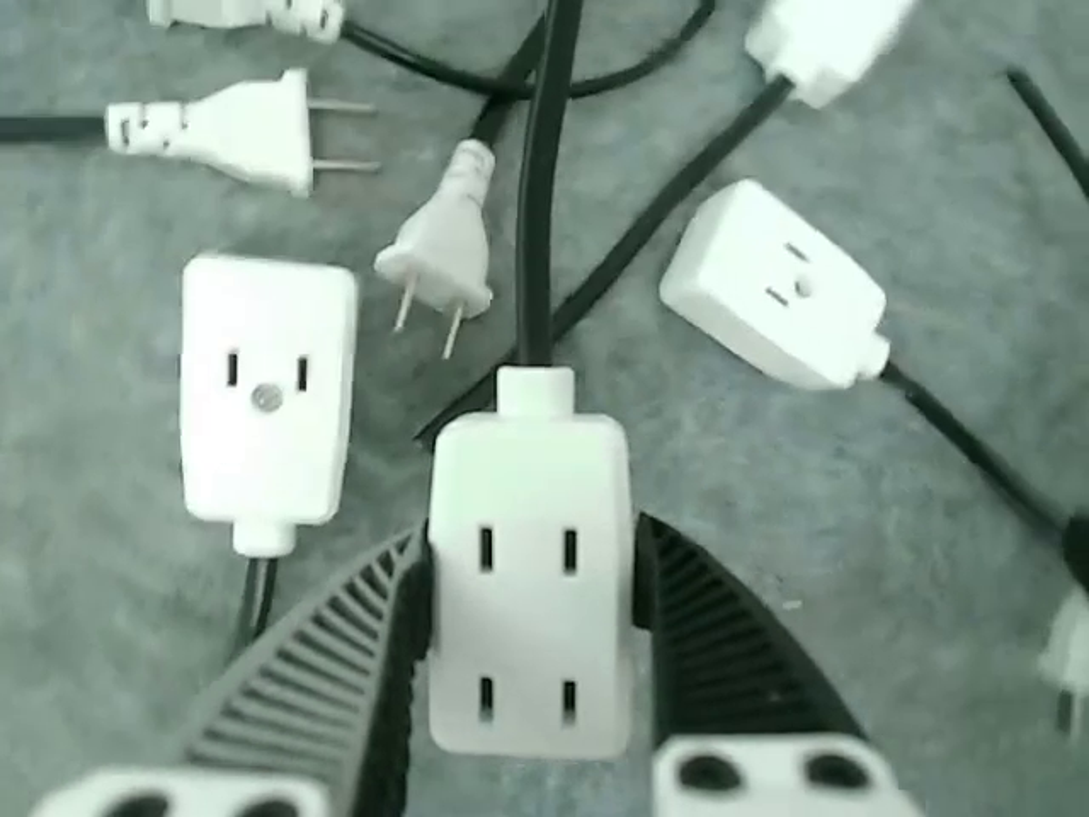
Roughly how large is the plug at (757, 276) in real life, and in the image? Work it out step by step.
Physical size ≈ 5.9 cm
Endpoints: (688, 226), (882, 367)
Size in pixels = √((882 - 688)² + (367 - 226)²) = 240 px
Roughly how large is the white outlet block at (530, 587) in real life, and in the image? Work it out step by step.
Physical size ≈ 5.6 cm
Endpoints: (530, 370), (530, 756)
Size in pixels = 756 - 370 = 386 px
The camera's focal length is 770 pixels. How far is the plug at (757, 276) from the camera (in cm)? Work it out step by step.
Depth = focal length × physical size / size in pixels = 770 × 5.9 / 240 = 18.9 cm
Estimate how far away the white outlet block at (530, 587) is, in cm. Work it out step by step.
Depth = focal length × physical size / size in pixels = 770 × 5.6 / 386 = 11.2 cm
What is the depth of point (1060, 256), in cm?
22.6
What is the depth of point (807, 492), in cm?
19.5
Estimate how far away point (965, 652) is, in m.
0.20
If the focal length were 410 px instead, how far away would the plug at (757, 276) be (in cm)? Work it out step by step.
Depth = focal length × physical size / size in pixels = 410 × 5.9 / 240 = 10.1 cm
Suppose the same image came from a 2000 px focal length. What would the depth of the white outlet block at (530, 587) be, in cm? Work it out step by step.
Depth = focal length × physical size / size in pixels = 2000 × 5.6 / 386 = 29.0 cm
